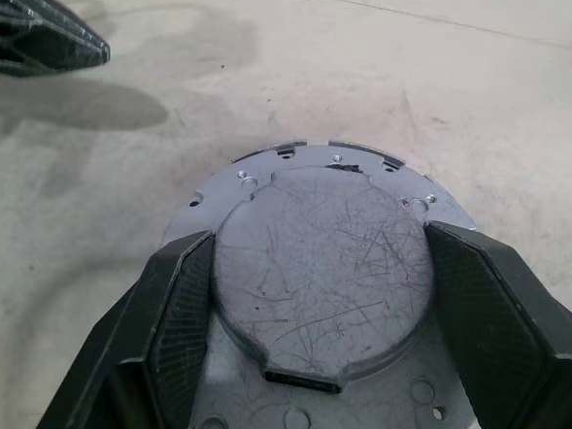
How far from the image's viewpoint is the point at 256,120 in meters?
0.181

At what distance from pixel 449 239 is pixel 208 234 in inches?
2.29

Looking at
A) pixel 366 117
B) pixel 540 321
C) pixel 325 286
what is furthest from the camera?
pixel 366 117

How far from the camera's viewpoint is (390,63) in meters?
0.204

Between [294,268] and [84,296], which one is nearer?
[294,268]

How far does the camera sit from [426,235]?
10.1 cm

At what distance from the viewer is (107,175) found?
0.162 m

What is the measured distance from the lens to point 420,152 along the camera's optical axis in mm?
165

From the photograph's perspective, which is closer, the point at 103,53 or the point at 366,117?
the point at 103,53

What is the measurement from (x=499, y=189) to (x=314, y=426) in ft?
0.394

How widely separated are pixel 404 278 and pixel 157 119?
14.2cm

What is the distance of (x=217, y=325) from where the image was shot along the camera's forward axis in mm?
92

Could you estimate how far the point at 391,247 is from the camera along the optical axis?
9.7 centimetres

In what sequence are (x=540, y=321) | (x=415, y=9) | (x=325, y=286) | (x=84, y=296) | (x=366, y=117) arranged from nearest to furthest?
(x=540, y=321)
(x=325, y=286)
(x=84, y=296)
(x=366, y=117)
(x=415, y=9)

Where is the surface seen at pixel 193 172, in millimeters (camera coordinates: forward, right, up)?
(162, -39, 18)

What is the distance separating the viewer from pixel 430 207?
11.2cm

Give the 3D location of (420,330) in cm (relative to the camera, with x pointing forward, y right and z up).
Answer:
(8.7, 3.1, -2.6)

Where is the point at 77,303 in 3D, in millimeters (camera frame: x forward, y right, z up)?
(125, -69, -29)

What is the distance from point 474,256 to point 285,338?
0.043 m

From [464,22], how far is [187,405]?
249mm

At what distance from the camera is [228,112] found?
0.609 ft

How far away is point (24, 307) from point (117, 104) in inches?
4.30

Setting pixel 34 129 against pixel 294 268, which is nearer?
pixel 294 268
